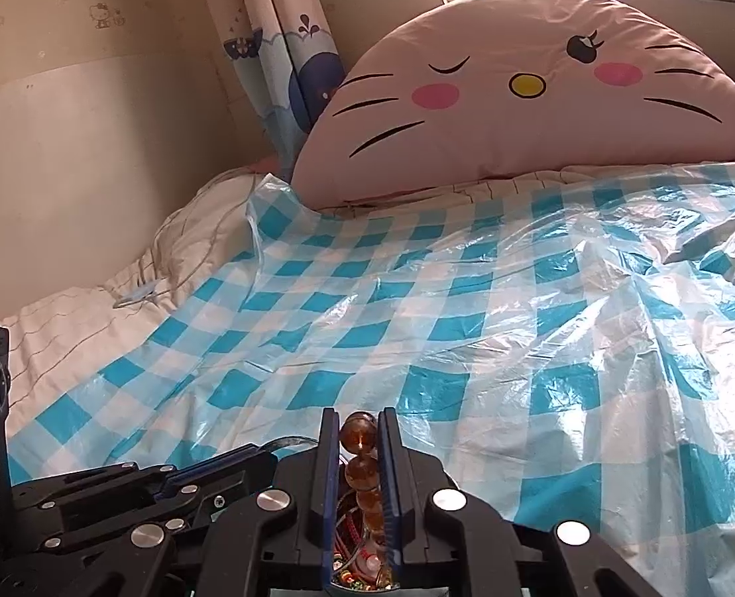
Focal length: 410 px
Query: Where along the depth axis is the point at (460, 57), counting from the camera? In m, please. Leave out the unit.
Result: 0.737
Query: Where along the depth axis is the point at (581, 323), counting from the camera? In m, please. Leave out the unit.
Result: 0.348
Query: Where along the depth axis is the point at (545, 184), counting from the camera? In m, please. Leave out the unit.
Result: 0.701
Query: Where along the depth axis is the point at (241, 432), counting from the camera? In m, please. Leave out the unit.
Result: 0.355
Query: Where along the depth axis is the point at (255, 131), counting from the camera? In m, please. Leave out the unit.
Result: 1.218
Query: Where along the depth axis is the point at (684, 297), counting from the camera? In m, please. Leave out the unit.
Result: 0.340
